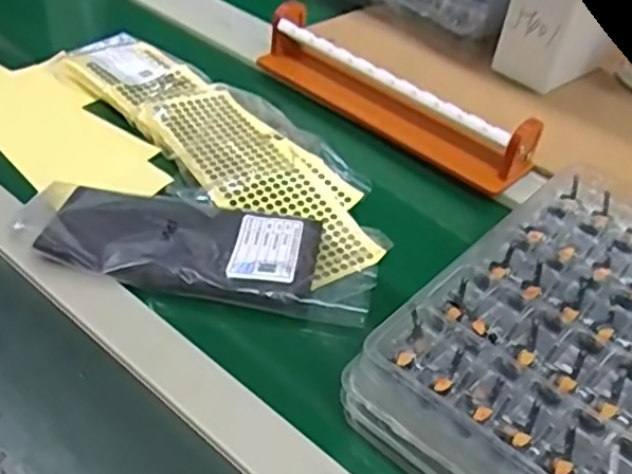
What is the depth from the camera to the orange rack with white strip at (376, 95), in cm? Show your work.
Opposite edges: (272, 38), (533, 167)
Real size across the line of sight ≈ 27.4 cm
Size in pixels = sqrt((533 - 272)^2 + (167 - 38)^2) = 291 px
Focal length ≈ 660 px
Depth = focal length * real size / size in pixels = 660 * 27.4 / 291 = 62.1 cm
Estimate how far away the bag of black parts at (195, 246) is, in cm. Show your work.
Opposite edges: (15, 218), (375, 285)
Real size across the line of sight ≈ 26.4 cm
Size in pixels = sqrt((375 - 15)^2 + (285 - 218)^2) = 366 px
Depth = focal length * real size / size in pixels = 660 * 26.4 / 366 = 47.6 cm
